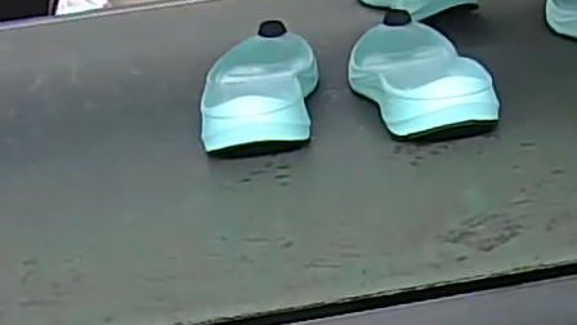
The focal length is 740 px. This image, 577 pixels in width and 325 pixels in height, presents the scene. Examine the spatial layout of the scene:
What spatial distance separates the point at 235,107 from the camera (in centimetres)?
48.2

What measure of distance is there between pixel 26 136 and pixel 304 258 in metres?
0.32

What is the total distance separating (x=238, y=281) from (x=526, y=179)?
0.578 feet

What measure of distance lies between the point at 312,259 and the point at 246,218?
65 millimetres

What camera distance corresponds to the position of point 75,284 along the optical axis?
0.38 m

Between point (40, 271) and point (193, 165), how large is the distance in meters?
0.14

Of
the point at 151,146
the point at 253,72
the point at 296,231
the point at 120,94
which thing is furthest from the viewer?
the point at 120,94

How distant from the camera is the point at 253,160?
499mm

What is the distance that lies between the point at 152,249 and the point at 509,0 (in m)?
0.56

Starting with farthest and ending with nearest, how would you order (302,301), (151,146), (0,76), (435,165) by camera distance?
1. (0,76)
2. (151,146)
3. (435,165)
4. (302,301)

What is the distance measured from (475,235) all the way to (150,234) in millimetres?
178

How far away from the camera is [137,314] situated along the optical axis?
345mm

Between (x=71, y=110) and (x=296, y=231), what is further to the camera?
(x=71, y=110)

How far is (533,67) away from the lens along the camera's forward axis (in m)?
0.59

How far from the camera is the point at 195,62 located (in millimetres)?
736

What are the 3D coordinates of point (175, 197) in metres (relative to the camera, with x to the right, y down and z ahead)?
(-0.069, 0.022, 0.458)

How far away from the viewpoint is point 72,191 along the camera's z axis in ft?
1.58

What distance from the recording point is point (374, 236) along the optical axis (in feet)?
1.25

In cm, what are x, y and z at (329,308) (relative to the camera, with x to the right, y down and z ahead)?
(1.8, 6.7, 33.5)

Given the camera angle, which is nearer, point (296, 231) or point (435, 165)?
point (296, 231)

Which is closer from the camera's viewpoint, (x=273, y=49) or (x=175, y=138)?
(x=175, y=138)

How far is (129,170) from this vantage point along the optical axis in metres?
0.51

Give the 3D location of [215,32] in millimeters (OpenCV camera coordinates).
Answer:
(-80, -143, 824)
